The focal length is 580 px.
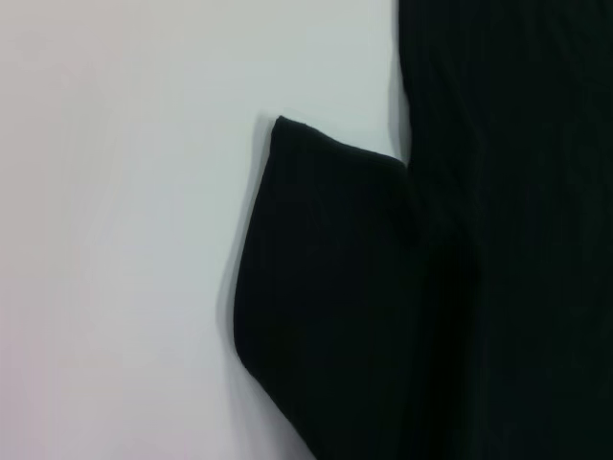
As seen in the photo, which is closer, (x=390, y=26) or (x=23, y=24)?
(x=23, y=24)

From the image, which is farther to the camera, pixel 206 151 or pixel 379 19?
pixel 379 19

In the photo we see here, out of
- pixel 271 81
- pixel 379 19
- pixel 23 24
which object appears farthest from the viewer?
pixel 379 19

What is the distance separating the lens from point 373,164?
0.905 ft

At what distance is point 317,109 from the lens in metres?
0.274

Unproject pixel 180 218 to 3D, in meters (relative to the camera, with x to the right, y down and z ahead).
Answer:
(-0.044, -0.006, 0.216)

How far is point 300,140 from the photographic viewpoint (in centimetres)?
26.2

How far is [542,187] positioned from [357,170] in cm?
13.9

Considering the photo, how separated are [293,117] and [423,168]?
0.076 m

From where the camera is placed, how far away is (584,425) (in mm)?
288

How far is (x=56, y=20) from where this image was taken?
0.218 metres

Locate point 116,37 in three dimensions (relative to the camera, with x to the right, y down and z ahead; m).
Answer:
(-0.071, -0.076, 0.230)

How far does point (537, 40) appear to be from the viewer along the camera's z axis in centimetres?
41.2

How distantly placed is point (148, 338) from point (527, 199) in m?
0.234

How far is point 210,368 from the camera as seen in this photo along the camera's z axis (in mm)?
202

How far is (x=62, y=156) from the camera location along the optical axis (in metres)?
0.201

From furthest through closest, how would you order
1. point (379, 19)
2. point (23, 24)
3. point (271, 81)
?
1. point (379, 19)
2. point (271, 81)
3. point (23, 24)

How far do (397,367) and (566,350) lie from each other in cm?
11.2

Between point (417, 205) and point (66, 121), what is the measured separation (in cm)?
15.9

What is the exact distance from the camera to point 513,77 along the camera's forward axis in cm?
37.9

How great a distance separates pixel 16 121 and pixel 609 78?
16.71 inches

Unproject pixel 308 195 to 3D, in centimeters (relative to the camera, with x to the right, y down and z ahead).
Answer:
(0.4, -1.7, 25.4)

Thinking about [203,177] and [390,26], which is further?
[390,26]
